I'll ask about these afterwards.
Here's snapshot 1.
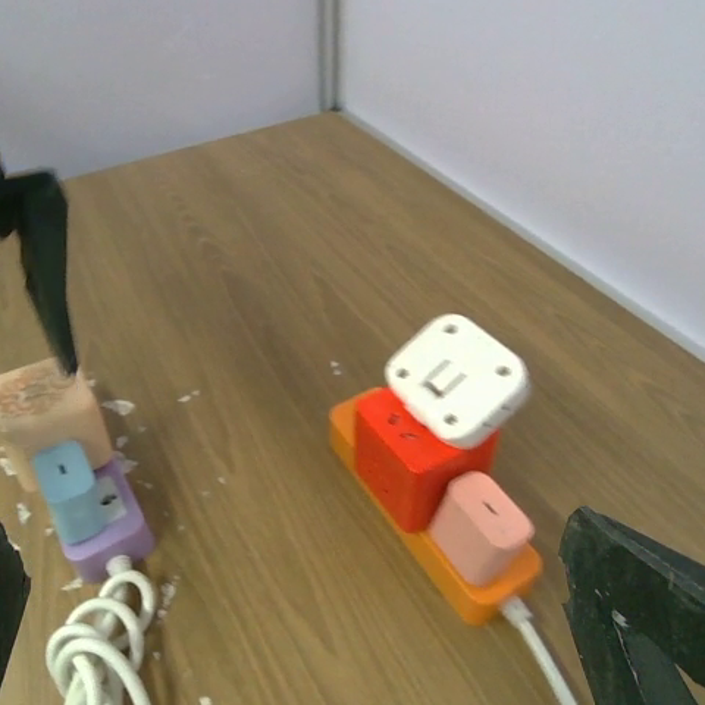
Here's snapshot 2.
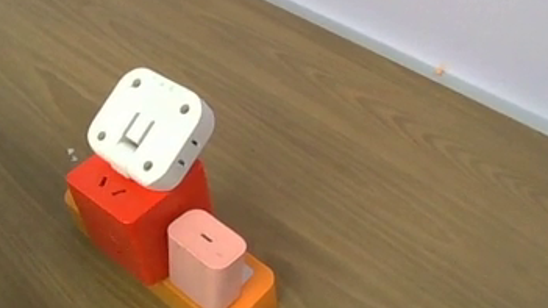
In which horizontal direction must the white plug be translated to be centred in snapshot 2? right
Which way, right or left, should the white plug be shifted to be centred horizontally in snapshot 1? left
